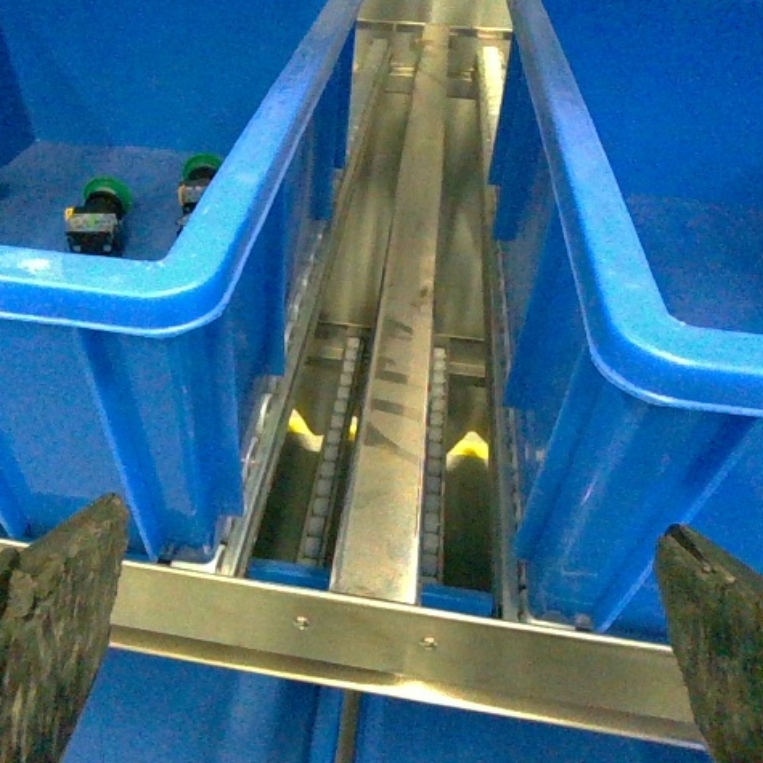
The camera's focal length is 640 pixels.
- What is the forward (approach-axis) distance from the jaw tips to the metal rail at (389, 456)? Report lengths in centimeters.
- 19.0 cm.
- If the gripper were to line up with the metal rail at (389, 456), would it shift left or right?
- Right.
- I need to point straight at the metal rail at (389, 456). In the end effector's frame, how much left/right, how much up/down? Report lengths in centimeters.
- 2.1 cm to the right, 12.6 cm down.
